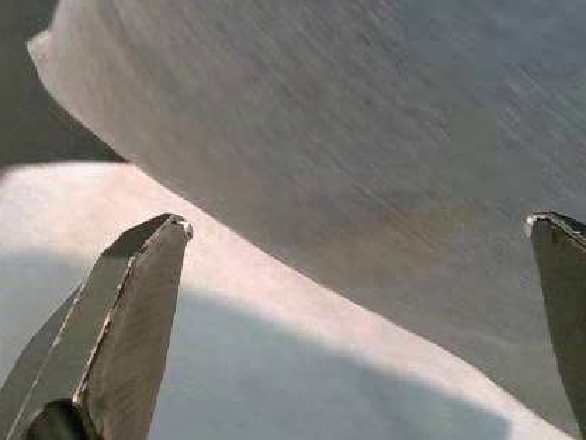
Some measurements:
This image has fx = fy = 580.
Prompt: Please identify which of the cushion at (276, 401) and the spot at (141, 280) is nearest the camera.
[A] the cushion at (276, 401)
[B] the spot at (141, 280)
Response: [B]

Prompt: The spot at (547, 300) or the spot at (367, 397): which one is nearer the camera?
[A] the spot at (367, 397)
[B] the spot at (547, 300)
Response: [B]

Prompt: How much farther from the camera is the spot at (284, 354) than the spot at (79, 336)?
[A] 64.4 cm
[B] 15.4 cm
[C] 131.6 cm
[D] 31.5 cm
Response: [D]

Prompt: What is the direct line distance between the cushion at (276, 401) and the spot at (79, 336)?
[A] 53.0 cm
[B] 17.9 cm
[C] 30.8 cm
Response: [C]

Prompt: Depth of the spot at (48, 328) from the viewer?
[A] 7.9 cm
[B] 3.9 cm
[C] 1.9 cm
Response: [A]

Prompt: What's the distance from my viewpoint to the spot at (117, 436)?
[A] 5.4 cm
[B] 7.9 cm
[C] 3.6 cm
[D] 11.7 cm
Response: [B]

